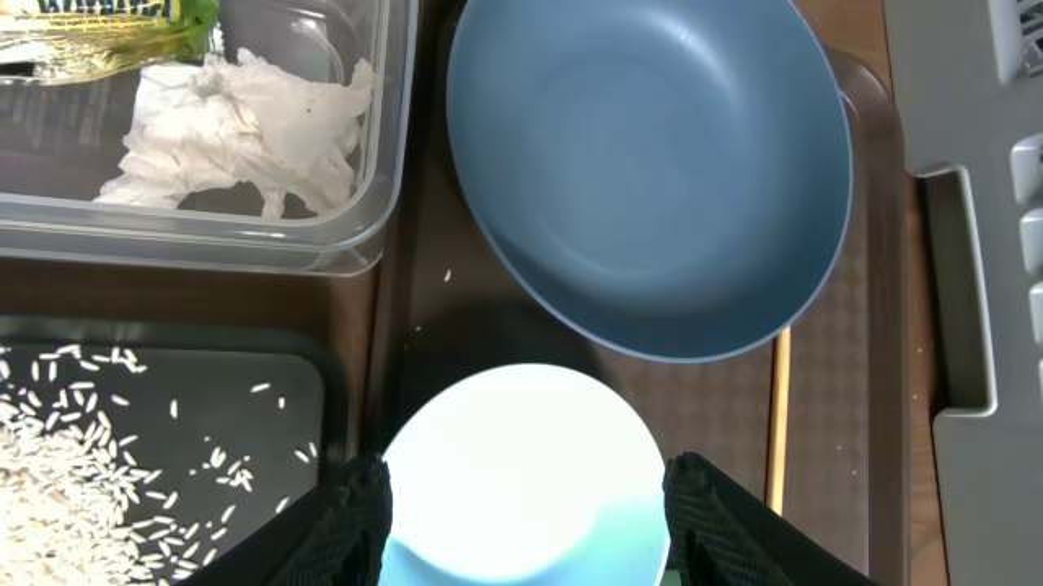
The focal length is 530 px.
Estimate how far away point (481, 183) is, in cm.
23.6
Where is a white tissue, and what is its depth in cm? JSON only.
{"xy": [237, 122], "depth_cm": 18.1}
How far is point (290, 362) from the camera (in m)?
0.213
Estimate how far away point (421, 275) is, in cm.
23.4
